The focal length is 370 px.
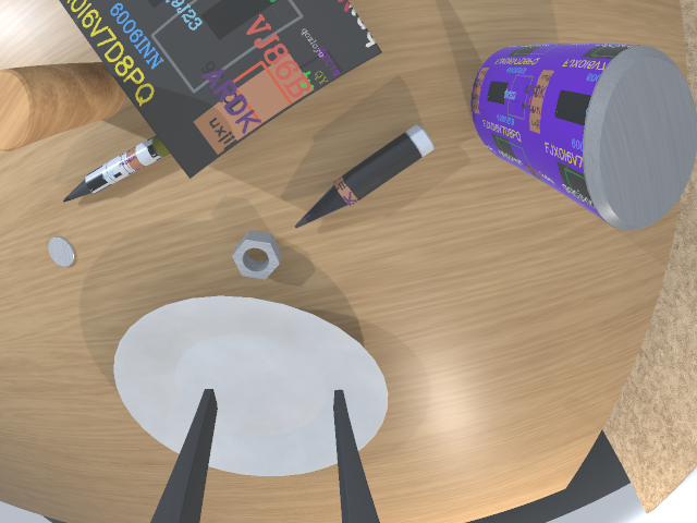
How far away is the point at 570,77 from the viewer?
0.11 metres

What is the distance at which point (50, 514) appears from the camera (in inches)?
20.02

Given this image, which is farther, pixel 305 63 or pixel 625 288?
pixel 625 288

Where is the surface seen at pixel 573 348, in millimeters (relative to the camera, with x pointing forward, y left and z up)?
(305, -221, -82)

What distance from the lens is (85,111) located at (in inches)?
5.32

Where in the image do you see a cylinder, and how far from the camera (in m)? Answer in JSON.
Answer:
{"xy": [46, 101], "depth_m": 0.101}

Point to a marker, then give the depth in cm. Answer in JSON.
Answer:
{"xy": [373, 172], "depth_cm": 19.4}

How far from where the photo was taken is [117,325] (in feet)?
0.81

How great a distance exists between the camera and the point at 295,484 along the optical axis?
1.242 ft

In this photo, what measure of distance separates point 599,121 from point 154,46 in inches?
7.01

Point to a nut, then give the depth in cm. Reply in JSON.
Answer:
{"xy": [254, 265], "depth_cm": 22.6}

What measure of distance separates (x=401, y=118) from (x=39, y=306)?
0.32m

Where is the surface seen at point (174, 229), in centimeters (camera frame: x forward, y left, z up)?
(21.6, 11.1, 2.1)

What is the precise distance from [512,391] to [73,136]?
1.389 ft

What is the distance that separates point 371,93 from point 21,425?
1.890ft

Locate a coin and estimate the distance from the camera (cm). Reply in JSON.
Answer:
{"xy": [61, 251], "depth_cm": 21.1}

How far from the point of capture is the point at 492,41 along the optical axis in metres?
0.18

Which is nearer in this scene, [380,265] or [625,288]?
[380,265]

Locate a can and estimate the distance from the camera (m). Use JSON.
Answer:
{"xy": [591, 124], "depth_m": 0.099}

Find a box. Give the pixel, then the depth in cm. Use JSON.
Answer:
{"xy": [220, 62], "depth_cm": 13.5}

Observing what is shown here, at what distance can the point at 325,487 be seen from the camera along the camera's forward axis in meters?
0.39

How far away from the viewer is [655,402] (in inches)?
16.90

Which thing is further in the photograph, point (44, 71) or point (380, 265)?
point (380, 265)
